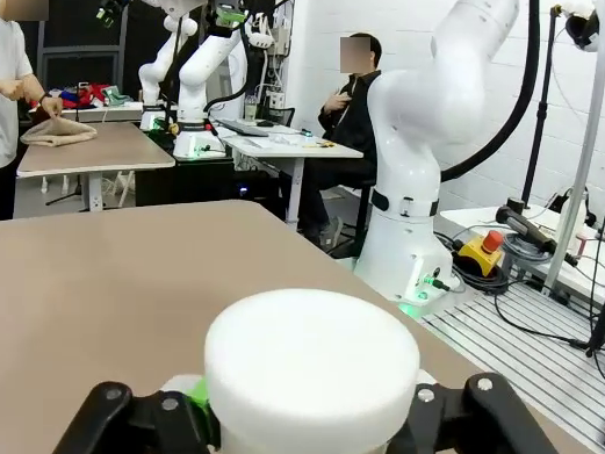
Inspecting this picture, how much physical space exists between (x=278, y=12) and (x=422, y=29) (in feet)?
6.750

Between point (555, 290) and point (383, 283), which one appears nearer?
point (383, 283)

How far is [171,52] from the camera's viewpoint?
2.208 m

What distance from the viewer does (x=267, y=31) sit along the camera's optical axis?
2609 mm

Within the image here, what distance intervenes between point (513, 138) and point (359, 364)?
2761 mm

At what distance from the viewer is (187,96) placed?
1.571m

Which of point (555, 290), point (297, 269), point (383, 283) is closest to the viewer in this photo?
point (297, 269)

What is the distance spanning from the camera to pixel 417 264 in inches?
27.33

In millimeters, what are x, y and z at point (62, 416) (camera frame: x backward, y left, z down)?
(-249, 174, 137)

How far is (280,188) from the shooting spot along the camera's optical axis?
2663 millimetres

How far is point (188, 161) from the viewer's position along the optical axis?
1.585 meters

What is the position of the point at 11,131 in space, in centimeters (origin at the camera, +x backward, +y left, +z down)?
(-141.7, 120.5, -39.5)

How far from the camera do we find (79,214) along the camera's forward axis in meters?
0.616

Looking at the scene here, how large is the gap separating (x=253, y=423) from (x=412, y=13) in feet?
11.543

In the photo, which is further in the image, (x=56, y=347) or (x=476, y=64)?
(x=476, y=64)

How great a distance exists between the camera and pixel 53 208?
294.7 cm

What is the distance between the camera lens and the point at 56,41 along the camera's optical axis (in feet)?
11.265

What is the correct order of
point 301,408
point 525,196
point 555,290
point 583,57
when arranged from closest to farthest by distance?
point 301,408 → point 555,290 → point 525,196 → point 583,57

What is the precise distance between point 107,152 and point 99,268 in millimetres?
1291

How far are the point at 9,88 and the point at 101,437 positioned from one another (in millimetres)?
1604

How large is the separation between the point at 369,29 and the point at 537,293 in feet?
10.613

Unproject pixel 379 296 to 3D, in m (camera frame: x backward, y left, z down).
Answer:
(-0.475, -0.088, 0.080)

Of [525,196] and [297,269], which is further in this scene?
[525,196]
